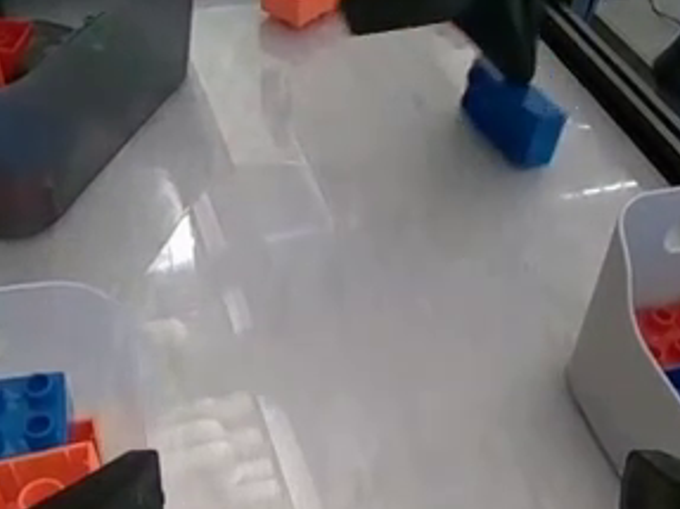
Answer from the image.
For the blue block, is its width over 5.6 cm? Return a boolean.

false

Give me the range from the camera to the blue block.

41.6 cm

